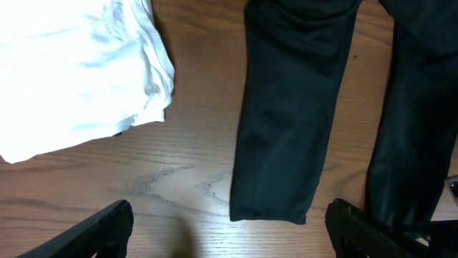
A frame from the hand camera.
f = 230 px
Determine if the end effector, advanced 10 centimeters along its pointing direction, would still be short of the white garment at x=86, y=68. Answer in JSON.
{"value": true}
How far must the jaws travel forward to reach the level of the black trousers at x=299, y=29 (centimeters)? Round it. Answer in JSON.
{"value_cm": 27}
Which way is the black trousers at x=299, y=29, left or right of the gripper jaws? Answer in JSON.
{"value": "right"}
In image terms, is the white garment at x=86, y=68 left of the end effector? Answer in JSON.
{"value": true}
